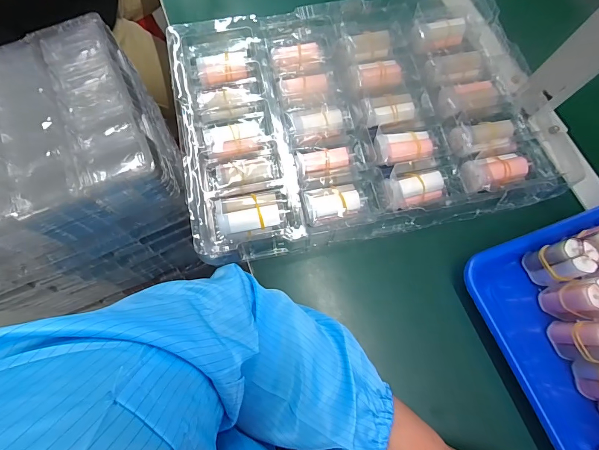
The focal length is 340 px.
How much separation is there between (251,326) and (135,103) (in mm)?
380

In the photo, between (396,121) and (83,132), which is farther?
(83,132)

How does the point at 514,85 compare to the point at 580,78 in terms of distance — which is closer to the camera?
the point at 580,78

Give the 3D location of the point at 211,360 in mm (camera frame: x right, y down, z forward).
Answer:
(-54, 83, 208)

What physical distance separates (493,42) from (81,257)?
677 mm

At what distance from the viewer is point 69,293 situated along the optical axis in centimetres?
67.6

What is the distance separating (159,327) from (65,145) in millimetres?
386

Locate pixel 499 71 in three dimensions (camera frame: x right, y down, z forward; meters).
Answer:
(0.251, -0.194, 0.439)

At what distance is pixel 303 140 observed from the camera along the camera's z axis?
39.3 cm

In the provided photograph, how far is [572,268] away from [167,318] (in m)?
0.36

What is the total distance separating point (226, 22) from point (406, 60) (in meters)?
0.23

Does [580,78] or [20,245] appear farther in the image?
[20,245]

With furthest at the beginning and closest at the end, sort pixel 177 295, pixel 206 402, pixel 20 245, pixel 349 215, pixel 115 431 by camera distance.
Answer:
pixel 20 245 > pixel 349 215 > pixel 177 295 > pixel 206 402 > pixel 115 431

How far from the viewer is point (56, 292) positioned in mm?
631

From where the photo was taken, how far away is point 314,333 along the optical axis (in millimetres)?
310

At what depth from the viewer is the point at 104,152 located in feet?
1.51

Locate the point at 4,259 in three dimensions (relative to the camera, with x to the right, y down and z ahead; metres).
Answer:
(-0.409, 0.047, 0.452)

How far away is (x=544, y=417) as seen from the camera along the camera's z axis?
328mm

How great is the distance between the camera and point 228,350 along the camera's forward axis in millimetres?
225

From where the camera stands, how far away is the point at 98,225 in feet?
1.58

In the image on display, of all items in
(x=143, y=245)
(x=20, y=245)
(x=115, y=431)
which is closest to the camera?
(x=115, y=431)

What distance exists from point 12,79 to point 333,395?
61.2 cm

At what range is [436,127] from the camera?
0.41 m
